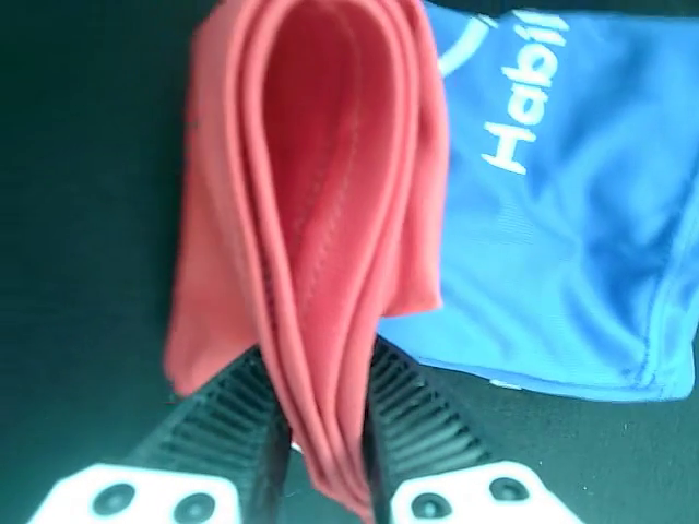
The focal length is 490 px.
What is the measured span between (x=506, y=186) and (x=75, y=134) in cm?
19.8

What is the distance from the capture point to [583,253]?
0.24m

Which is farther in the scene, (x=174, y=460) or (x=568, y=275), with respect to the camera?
(x=568, y=275)

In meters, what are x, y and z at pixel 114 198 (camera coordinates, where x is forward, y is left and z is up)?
(0.229, 0.116, 0.030)

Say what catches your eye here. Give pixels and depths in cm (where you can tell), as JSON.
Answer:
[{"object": "red shirt", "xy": [318, 218]}, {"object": "blue shirt", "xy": [558, 197], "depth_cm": 23.2}]

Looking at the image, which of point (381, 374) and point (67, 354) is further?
point (67, 354)

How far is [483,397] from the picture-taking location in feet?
0.85

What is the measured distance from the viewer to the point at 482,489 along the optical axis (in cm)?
7.6

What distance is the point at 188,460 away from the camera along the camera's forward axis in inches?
3.31

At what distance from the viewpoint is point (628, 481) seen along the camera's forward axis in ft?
0.89

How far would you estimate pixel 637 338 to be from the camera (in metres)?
0.24

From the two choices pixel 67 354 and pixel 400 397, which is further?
pixel 67 354

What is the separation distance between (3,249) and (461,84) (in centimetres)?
22.0

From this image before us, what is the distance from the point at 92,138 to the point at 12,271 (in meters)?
0.07

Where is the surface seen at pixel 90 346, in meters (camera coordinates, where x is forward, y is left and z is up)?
(0.233, 0.129, -0.040)

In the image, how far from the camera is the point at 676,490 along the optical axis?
276mm

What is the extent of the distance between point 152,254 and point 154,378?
0.195 feet

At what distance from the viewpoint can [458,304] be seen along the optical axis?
0.23m
